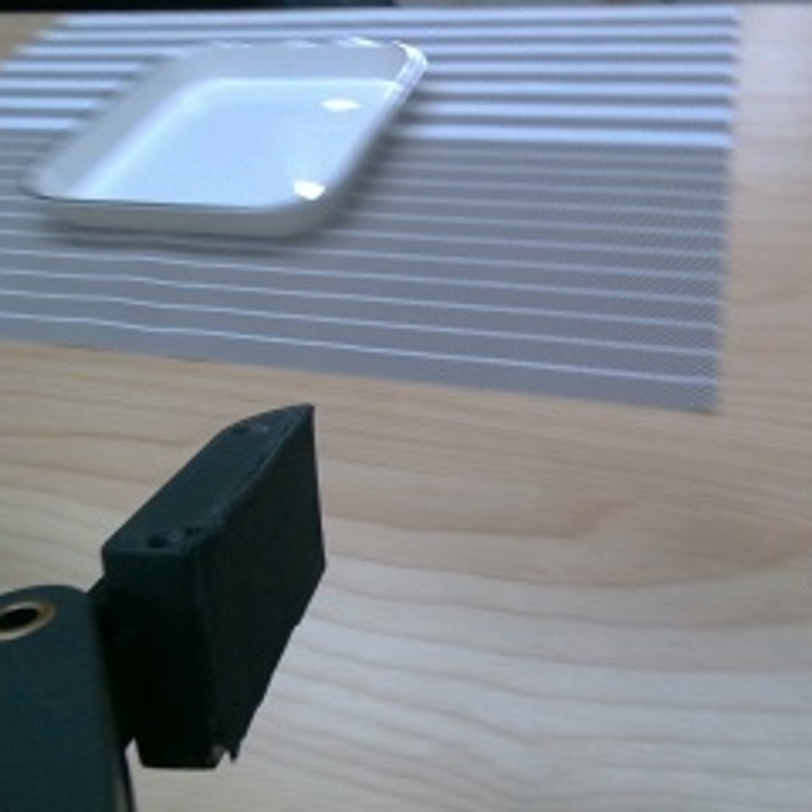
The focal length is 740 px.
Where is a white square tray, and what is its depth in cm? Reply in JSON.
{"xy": [228, 133], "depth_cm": 36.2}
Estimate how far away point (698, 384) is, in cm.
22.9
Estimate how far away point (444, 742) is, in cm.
16.7
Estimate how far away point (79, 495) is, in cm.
22.3
